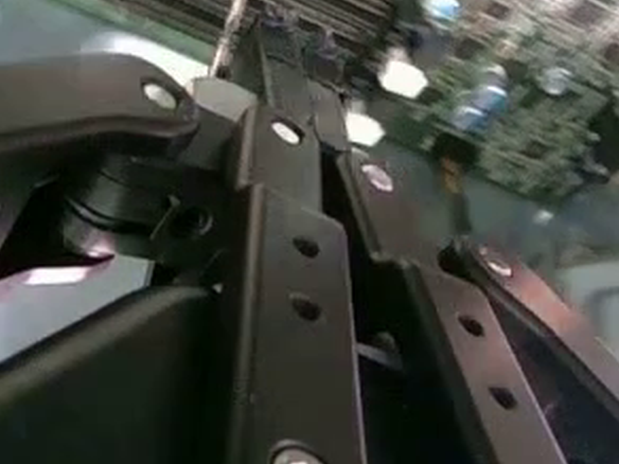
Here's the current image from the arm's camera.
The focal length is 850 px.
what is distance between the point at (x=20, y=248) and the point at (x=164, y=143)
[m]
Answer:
0.022 m
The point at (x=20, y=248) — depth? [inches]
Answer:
It's about 4.0 in away.
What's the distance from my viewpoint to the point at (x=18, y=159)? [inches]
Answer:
Roughly 3.5 in.
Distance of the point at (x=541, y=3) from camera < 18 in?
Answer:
Yes.
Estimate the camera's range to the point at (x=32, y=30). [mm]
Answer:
About 204 mm from the camera.
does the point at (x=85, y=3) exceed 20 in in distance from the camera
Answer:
No.
